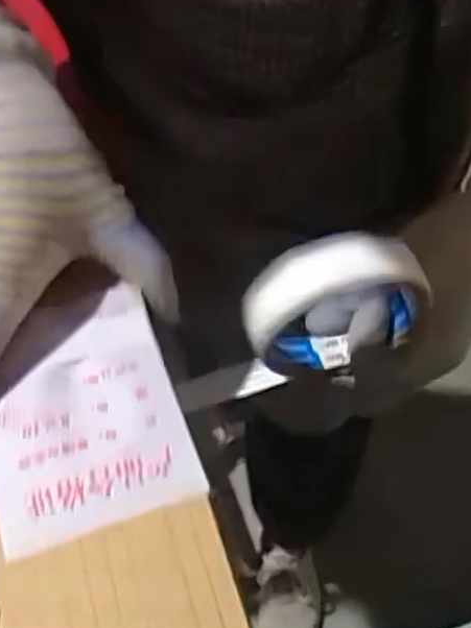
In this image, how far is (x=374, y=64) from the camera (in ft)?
1.31

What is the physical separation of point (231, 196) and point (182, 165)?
36 millimetres

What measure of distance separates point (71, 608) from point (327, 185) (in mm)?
284

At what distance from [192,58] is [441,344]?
221mm

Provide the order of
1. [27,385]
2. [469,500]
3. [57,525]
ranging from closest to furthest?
[57,525]
[27,385]
[469,500]

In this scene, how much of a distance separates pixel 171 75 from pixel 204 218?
84 mm

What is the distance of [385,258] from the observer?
29.8 centimetres

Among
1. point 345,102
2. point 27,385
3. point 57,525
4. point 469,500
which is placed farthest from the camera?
point 469,500

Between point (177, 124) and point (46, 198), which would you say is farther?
point (177, 124)

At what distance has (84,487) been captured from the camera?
259 mm

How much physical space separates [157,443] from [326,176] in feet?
0.72

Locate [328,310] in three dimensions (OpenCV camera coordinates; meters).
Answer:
(0.050, -0.002, 0.365)

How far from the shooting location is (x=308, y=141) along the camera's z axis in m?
0.42

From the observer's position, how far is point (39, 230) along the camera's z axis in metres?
0.29

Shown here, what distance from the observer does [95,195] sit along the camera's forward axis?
0.31 meters

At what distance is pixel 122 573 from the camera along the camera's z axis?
0.24m

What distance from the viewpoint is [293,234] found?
43.1 cm

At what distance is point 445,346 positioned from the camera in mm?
348

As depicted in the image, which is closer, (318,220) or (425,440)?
(318,220)

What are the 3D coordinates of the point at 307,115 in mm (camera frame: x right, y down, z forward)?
(44, -117, 416)

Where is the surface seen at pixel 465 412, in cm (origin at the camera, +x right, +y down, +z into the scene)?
(45.1, 19.3, 129.8)

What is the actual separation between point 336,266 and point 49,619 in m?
0.18

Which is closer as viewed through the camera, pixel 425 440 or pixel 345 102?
pixel 345 102
